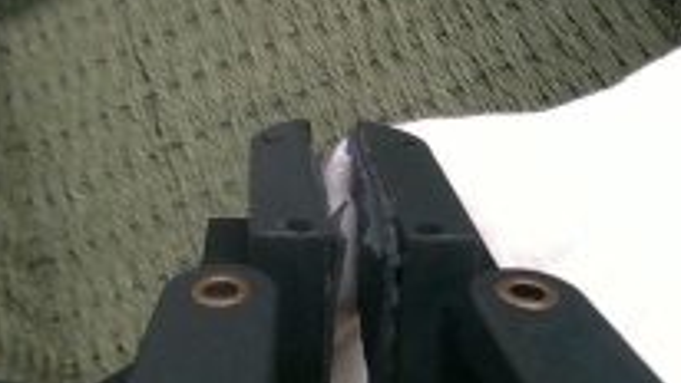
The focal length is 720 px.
Q: Does the camera see the spot at column 190, row 54 at a greater distance than the spot at column 361, row 153? Write 1 for yes and 0 for no.
A: 1
Q: how far is the spot at column 54, row 100 from the spot at column 480, row 18 in real life
Reply in plain English.
A: 178 millimeters
Q: How far does the spot at column 378, row 146 lie from the point of view of this shot? Reply in plain English.
A: The spot at column 378, row 146 sits about 107 millimeters away.
Q: From the camera's point of view, is the spot at column 54, row 100 or the spot at column 474, row 348 farther away? Reply in plain English.
A: I'd go with the spot at column 54, row 100.
Q: Give the 3D distance separating the spot at column 576, row 348 and the spot at column 361, row 153. Reply in plain English.
A: Somewhere around 50 millimeters.
Q: Report the depth value at the spot at column 480, row 18. Reply in plain English.
A: Its depth is about 289 millimeters.
Q: Depth estimate for the spot at column 576, row 348, please. Reply in plain English.
A: Approximately 69 millimeters.
Q: Determine the distance from the spot at column 190, row 54 to the spot at column 474, row 348. Reply in plain English.
A: Best guess: 245 millimeters.
